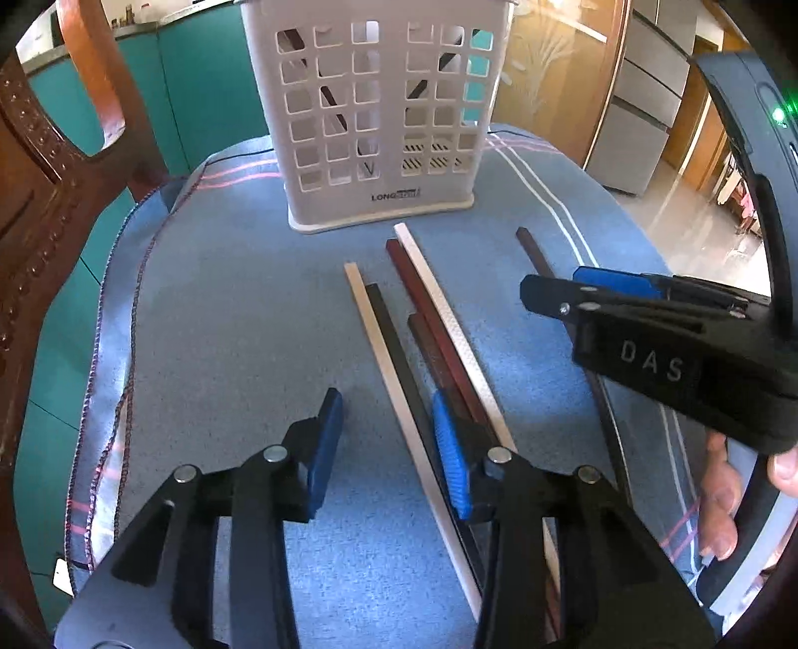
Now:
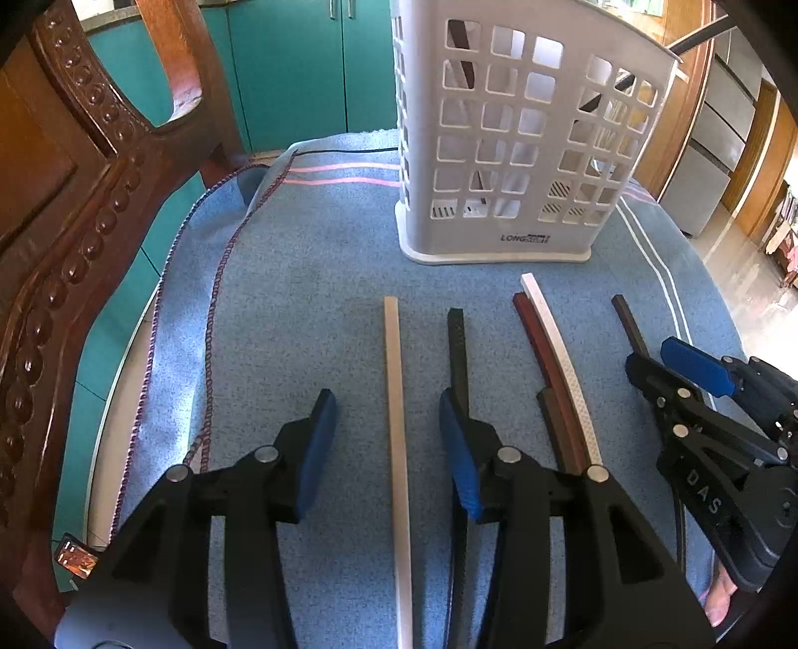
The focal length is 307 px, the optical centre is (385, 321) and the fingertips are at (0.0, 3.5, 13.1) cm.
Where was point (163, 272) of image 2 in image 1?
[103, 278]
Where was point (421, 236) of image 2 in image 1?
[299, 209]
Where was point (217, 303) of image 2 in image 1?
[140, 294]
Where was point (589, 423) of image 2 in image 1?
[463, 338]
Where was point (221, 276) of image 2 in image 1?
[144, 270]
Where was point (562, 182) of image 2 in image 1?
[413, 137]
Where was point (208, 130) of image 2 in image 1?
[132, 153]
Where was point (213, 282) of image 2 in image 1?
[137, 276]
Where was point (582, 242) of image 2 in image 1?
[457, 190]
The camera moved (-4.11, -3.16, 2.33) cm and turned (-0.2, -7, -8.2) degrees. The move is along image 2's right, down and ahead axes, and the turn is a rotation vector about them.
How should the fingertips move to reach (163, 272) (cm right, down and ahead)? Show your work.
In image 1: (103, 278)
Lens distortion: too large to triangulate
Depth ≈ 14.9 cm
Right of the camera ≈ -13.5 cm
Down from the camera ≈ -3.0 cm
Offset = (right, down, depth) − fingertips = (-13.5, -3.0, 14.9) − (0.0, 3.5, 13.1) = (-13.5, -6.5, 1.8) cm
Would closing now pinch that exact spot? no
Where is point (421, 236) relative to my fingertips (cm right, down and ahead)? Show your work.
In image 1: (299, 209)
Lens distortion: too large to triangulate
Depth ≈ 16.3 cm
Right of the camera ≈ 1.9 cm
Down from the camera ≈ -4.7 cm
Offset = (right, down, depth) − fingertips = (1.9, -4.7, 16.3) − (0.0, 3.5, 13.1) = (1.9, -8.2, 3.2) cm
Would closing now pinch that exact spot? no
